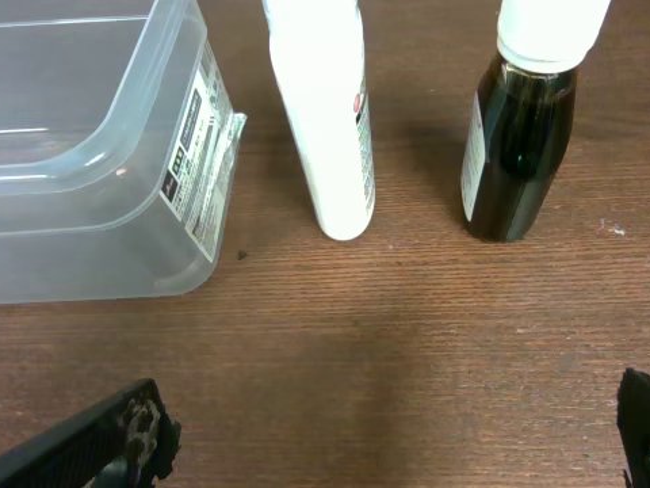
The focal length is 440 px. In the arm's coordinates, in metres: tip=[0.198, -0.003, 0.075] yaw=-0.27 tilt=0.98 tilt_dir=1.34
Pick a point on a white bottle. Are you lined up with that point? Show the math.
White bottle: pixel (317, 39)
Where the gripper would land if lowered vertically: (384, 450)
Gap right in the image ≈ -0.016 m
Gap up in the image ≈ 0.098 m
Image right, in the arm's axes = (cos(yaw), sin(yaw)) = (cos(-0.27), sin(-0.27)) = (0.964, -0.267)
Image up, in the arm's axes = (-sin(yaw), cos(yaw)) = (0.267, 0.964)
Move = gap right × image right + gap up × image up = -0.016 × (0.964, -0.267) + 0.098 × (0.267, 0.964) = (0.011, 0.099) m
Goal = tip + move = (0.198, -0.003) + (0.011, 0.099) = (0.209, 0.096) m
Length of the move = √(0.011² + 0.099²) = 0.100 m
Lined up (within 0.02 m)? 0.100 ≥ 0.02, so no
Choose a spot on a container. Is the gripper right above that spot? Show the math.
Container: pixel (127, 137)
Where the gripper would land if lowered vertically: (384, 450)
Gap right in the image ≈ -0.070 m
Gap up in the image ≈ 0.071 m
Image right, in the arm's axes = (cos(yaw), sin(yaw)) = (cos(-0.27), sin(-0.27)) = (0.964, -0.267)
Image up, in the arm's axes = (-sin(yaw), cos(yaw)) = (0.267, 0.964)
Move = gap right × image right + gap up × image up = -0.070 × (0.964, -0.267) + 0.071 × (0.267, 0.964) = (-0.049, 0.087) m
Goal = tip + move = (0.198, -0.003) + (-0.049, 0.087) = (0.149, 0.084) m
Length of the move = √((-0.049)² + 0.087²) = 0.100 m
Lined up (within 0.02 m)? 0.100 ≥ 0.02, so no
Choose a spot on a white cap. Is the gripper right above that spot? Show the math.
White cap: pixel (546, 27)
Where the gripper would land if lowered vertically: (384, 450)
Gap right in the image ≈ 0.051 m
Gap up in the image ≈ 0.099 m
Image right, in the arm's axes = (cos(yaw), sin(yaw)) = (cos(-0.27), sin(-0.27)) = (0.964, -0.267)
Image up, in the arm's axes = (-sin(yaw), cos(yaw)) = (0.267, 0.964)
Move = gap right × image right + gap up × image up = 0.051 × (0.964, -0.267) + 0.099 × (0.267, 0.964) = (0.076, 0.082) m
Goal = tip + move = (0.198, -0.003) + (0.076, 0.082) = (0.274, 0.079) m
Length of the move = √(0.076² + 0.082²) = 0.112 m
Lined up (within 0.02 m)? 0.112 ≥ 0.02, so no
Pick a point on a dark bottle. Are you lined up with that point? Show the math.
Dark bottle: pixel (526, 94)
Where the gripper would land if lowered vertically: (384, 450)
Gap right in the image ≈ 0.051 m
Gap up in the image ≈ 0.098 m
Image right, in the arm's axes = (cos(yaw), sin(yaw)) = (cos(-0.27), sin(-0.27)) = (0.964, -0.267)
Image up, in the arm's axes = (-sin(yaw), cos(yaw)) = (0.267, 0.964)
Move = gap right × image right + gap up × image up = 0.051 × (0.964, -0.267) + 0.098 × (0.267, 0.964) = (0.075, 0.081) m
Goal = tip + move = (0.198, -0.003) + (0.075, 0.081) = (0.273, 0.078) m
Length of the move = √(0.075² + 0.081²) = 0.110 m
Lined up (within 0.02 m)? 0.110 ≥ 0.02, so no
